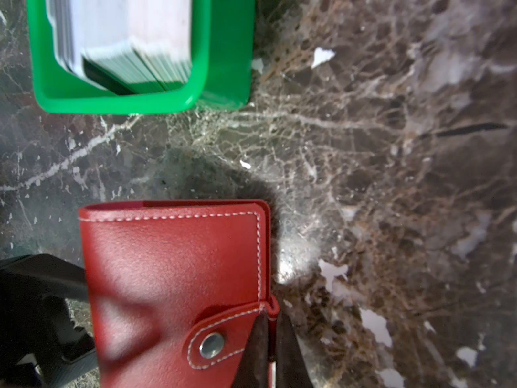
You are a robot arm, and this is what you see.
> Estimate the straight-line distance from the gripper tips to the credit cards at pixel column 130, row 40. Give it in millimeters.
Approximately 106 mm.
